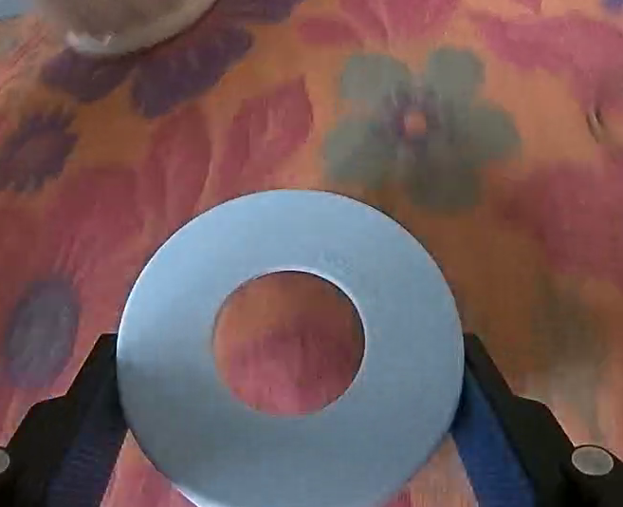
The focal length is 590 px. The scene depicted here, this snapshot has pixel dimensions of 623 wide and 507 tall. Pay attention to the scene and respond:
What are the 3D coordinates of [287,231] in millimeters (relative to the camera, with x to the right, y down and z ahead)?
(-5, -4, 115)

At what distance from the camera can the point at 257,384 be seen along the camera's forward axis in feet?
0.46

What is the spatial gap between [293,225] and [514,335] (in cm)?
6.0

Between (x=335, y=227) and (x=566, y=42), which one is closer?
(x=335, y=227)

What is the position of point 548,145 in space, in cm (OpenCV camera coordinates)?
(6.8, -2.9, 15.5)

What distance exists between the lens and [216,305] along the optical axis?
0.352 feet

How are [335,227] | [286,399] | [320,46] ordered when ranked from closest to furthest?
1. [335,227]
2. [286,399]
3. [320,46]

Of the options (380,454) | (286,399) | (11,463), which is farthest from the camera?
(286,399)

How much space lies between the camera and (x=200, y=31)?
0.21 metres

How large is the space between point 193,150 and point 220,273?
0.08m

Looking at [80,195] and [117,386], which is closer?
[117,386]

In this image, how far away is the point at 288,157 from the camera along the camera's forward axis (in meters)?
0.17

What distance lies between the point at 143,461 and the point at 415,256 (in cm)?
8.3

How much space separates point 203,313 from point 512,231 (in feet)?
0.28

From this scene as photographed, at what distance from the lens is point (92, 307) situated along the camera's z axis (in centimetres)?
16.0

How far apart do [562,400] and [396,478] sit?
0.05 metres

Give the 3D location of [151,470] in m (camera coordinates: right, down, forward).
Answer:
(-0.038, 0.054, 0.133)

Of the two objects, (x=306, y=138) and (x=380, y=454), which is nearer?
(x=380, y=454)

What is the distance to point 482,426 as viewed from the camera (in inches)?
3.68

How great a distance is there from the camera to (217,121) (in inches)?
7.26

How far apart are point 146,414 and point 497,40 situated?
15.6 cm

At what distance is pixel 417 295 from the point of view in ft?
0.36

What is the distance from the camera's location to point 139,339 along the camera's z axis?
103 mm
